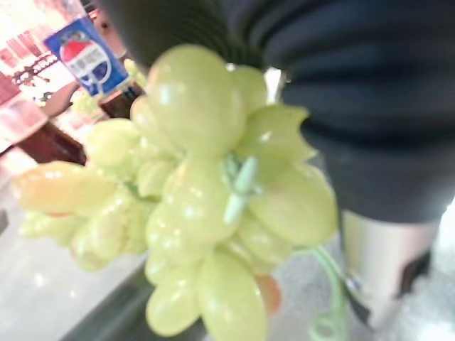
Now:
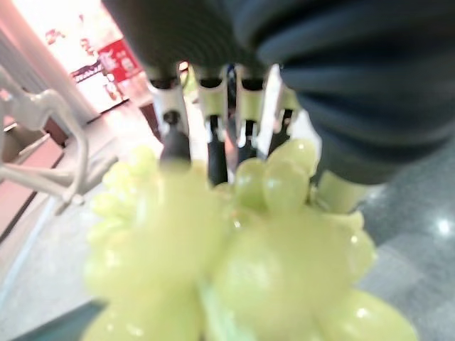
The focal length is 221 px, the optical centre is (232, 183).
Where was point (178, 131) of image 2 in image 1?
moved
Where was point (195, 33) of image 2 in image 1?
on the gripper
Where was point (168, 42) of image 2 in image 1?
on the gripper
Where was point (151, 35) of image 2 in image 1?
on the gripper
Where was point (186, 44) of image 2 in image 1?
on the gripper
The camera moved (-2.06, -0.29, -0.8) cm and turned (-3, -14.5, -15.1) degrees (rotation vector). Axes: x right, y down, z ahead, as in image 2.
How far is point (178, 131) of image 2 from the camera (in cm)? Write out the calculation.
In image 1: it moved, so can't triangulate
Depth by eye ≈ 9.6 cm
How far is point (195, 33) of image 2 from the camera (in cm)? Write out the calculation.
In image 1: it moves with the camera, so can't triangulate
Depth by eye ≈ 6.4 cm
